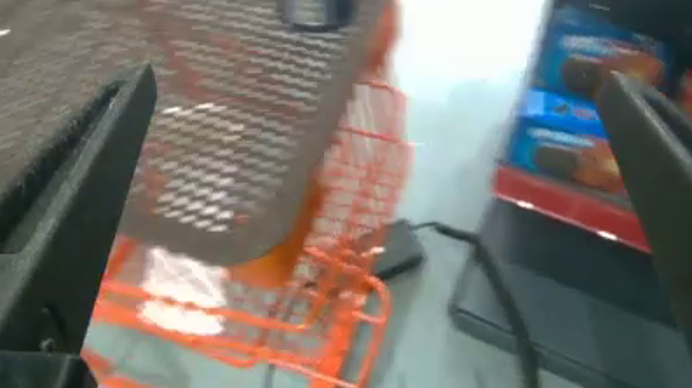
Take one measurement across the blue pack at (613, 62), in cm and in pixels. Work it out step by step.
True size ≈ 13.4 cm
Edges: (543, 45), (668, 76)
Size in the image = √((668 − 543)² + (76 − 45)²) = 129 px
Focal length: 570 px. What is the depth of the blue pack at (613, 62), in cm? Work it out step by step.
Depth = focal length × true size ÷ size in the image = 570 × 13.4 ÷ 129 = 59.2 cm
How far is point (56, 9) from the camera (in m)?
0.511
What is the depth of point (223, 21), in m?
0.487
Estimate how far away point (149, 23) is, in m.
0.494
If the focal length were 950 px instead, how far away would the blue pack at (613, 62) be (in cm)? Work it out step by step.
Depth = focal length × true size ÷ size in the image = 950 × 13.4 ÷ 129 = 98.7 cm
